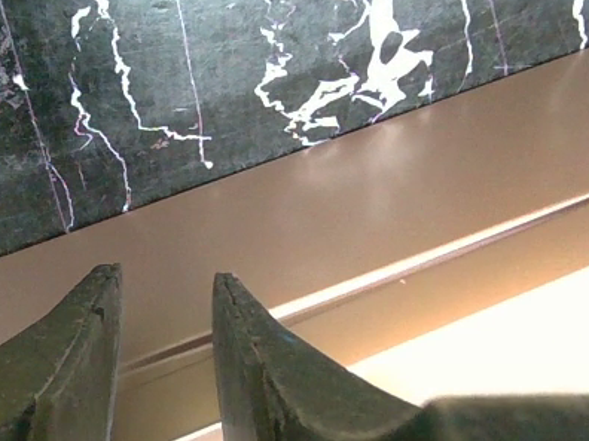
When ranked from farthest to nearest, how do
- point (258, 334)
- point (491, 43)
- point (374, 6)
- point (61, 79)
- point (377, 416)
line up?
point (491, 43)
point (374, 6)
point (61, 79)
point (258, 334)
point (377, 416)

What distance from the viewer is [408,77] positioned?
0.622 ft

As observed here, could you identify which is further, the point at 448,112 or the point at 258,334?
the point at 448,112

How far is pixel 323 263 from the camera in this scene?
0.163 m

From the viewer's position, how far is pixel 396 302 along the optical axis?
15.6 centimetres

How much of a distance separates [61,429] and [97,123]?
102 mm

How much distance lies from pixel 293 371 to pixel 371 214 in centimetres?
9.1

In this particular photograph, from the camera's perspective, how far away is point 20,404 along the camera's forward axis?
0.219 ft

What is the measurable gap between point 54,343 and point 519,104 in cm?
15.3

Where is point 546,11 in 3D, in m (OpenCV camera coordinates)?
(0.069, -0.059, 0.194)

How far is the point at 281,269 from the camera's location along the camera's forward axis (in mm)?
163

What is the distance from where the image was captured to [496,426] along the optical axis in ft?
0.114

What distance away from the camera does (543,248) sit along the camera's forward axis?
0.537 ft

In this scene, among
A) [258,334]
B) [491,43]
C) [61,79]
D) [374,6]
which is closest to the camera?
[258,334]

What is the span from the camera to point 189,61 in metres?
0.155

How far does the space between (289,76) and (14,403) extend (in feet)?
0.404

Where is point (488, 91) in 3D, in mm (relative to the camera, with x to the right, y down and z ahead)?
(55, -38, 200)

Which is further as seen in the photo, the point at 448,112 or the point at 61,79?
the point at 448,112

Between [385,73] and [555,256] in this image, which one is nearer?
[555,256]

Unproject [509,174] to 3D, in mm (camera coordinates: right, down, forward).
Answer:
(54, -12, 178)

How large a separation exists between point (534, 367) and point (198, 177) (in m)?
0.102

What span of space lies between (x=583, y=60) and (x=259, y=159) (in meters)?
0.101

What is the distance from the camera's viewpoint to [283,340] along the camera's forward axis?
0.098m
